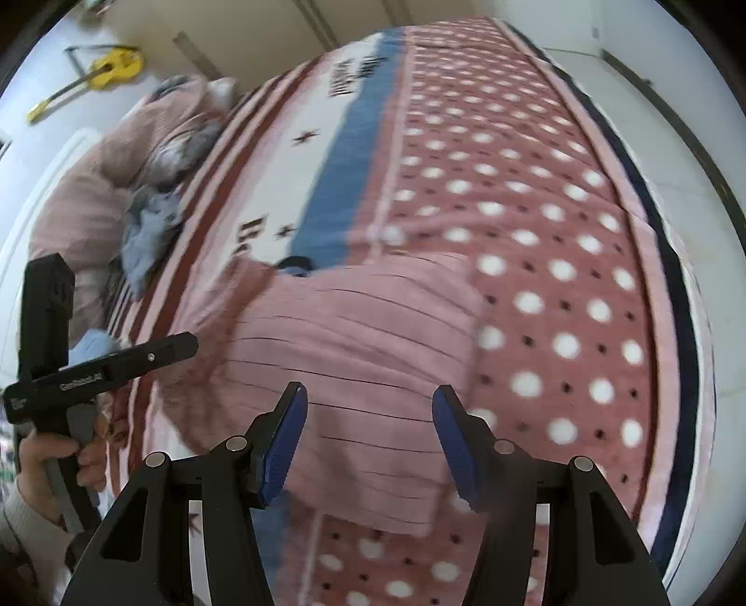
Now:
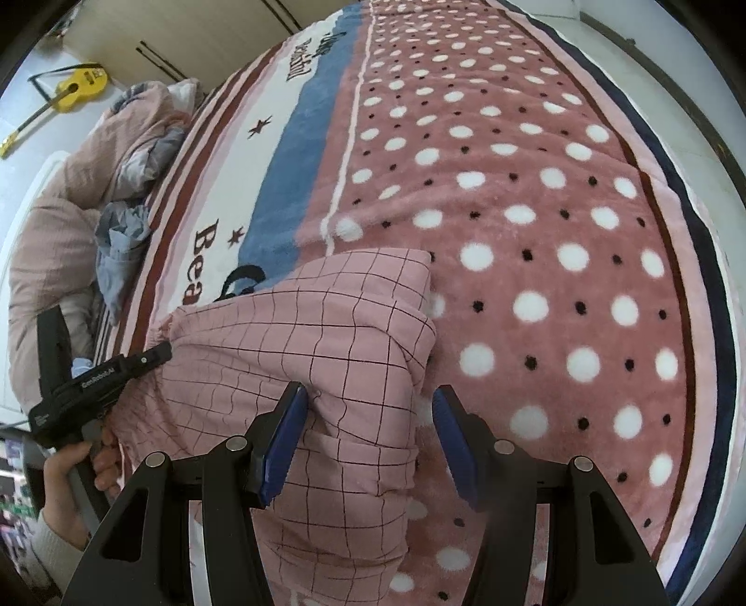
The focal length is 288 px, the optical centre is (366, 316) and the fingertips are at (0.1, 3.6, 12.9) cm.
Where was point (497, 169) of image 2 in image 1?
[513, 202]
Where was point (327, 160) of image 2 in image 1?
[372, 177]
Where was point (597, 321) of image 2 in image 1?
[575, 318]
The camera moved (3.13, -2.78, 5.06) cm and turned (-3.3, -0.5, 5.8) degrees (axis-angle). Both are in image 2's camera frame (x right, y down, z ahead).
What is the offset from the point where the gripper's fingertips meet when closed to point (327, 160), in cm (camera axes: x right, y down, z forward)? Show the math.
Same point in image 1: (372, 177)
Lens distortion: too large to triangulate
Estimated depth ≈ 24.8 cm
Right of the camera ≈ -3.9 cm
Down from the camera ≈ -15.2 cm
From the fingertips = (right, down, depth) − fingertips = (-3.9, -15.2, 24.8) − (0.1, 3.6, 12.9) = (-4.0, -18.8, 11.9) cm
Between the fingers? no
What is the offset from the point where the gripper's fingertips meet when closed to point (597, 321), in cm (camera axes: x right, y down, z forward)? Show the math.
Same point in image 1: (575, 318)
Lens distortion: too large to triangulate
Estimated depth ≈ 11.5 cm
Right of the camera ≈ 12.1 cm
Down from the camera ≈ 0.3 cm
From the fingertips = (right, down, depth) − fingertips = (12.1, 0.3, 11.5) − (0.1, 3.6, 12.9) = (12.0, -3.3, -1.4) cm
Between the fingers? no
